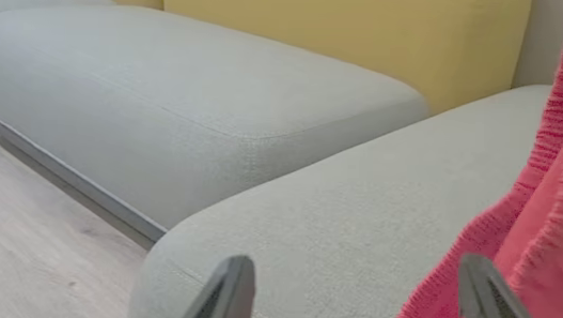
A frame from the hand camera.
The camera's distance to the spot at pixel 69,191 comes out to 139.0 cm.
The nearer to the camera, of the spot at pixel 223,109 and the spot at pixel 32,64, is the spot at pixel 223,109.
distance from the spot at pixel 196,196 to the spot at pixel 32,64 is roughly 65.6 cm
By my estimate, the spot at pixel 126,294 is 100.9 cm from the camera.
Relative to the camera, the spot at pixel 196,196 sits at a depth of 89.6 cm.
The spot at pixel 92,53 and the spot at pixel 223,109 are 43.3 cm apart.
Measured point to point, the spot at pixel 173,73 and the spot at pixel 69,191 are 52.5 cm apart.
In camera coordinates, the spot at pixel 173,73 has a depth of 105.3 cm.
